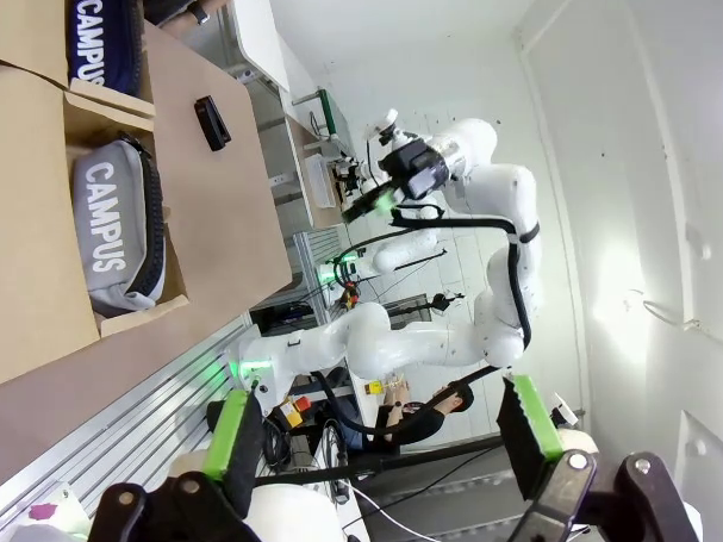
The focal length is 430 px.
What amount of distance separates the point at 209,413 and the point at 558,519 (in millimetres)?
913

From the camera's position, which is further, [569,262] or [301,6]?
[569,262]

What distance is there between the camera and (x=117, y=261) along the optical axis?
388 mm

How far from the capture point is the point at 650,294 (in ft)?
7.016

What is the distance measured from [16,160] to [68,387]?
0.241 m

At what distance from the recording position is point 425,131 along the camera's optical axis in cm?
323.5

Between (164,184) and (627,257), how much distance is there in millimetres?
2611

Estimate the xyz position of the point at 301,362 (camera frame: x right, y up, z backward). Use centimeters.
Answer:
(-14.8, -22.8, -105.2)

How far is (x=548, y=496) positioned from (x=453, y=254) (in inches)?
130.97

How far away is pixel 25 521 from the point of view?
0.333 meters

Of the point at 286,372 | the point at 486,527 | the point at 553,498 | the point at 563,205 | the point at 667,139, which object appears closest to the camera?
the point at 553,498

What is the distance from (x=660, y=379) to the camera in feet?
7.030

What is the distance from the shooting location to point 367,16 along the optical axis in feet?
8.311

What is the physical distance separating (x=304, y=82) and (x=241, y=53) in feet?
4.164

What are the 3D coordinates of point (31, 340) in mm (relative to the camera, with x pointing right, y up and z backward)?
(-243, -49, -250)

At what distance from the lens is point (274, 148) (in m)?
2.759

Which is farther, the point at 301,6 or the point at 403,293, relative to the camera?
the point at 403,293

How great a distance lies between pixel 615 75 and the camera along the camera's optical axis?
1.883 meters

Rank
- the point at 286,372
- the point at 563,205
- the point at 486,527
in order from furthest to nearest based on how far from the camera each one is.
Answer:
1. the point at 563,205
2. the point at 486,527
3. the point at 286,372

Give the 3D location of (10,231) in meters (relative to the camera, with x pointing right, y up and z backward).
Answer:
(-0.263, 0.032, -0.247)

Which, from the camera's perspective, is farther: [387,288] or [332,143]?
[387,288]

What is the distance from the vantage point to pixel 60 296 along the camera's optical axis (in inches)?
11.50

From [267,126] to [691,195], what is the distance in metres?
2.519
